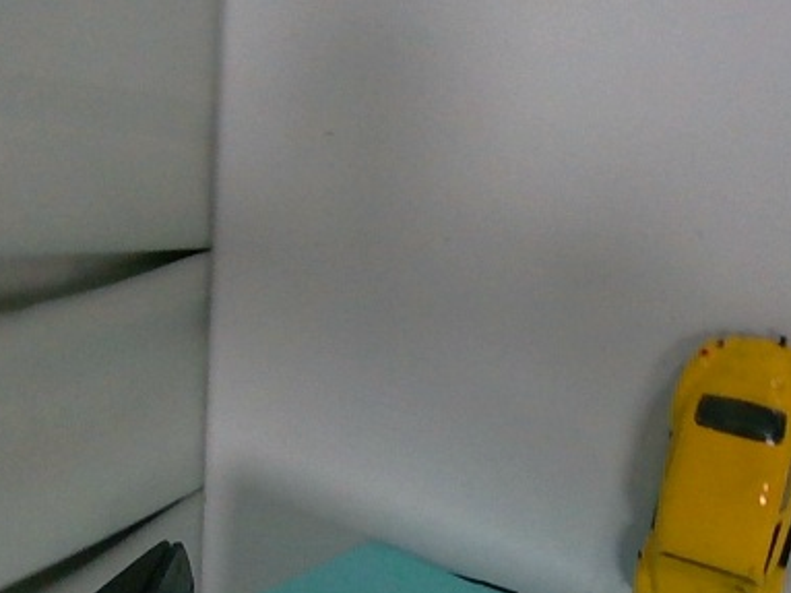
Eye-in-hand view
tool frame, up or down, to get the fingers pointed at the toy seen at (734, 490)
down

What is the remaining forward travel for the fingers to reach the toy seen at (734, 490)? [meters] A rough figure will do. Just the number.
0.11

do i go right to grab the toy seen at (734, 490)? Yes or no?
Yes.

